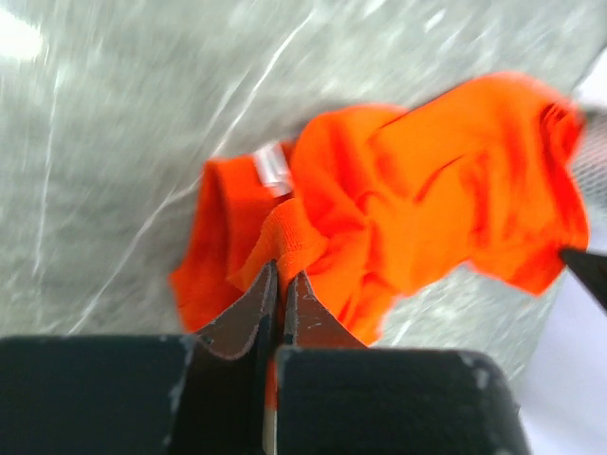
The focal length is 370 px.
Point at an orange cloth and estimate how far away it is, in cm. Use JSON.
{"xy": [403, 196], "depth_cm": 28.8}
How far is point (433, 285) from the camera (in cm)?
40.6
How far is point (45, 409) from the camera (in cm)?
3.0
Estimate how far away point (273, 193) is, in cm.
22.3
